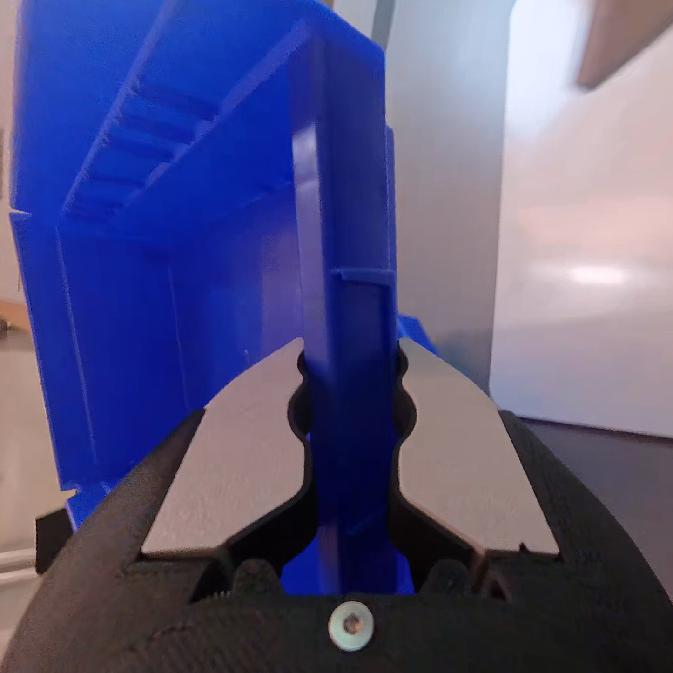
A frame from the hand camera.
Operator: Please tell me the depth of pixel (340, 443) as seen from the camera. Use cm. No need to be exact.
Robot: 11 centimeters
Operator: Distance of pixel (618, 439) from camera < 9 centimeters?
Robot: No
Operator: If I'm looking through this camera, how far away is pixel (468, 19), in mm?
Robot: 353 millimeters
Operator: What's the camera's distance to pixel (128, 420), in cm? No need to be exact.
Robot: 31 centimeters
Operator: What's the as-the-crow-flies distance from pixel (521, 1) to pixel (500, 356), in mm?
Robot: 269 millimeters
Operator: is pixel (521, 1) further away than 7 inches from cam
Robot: Yes
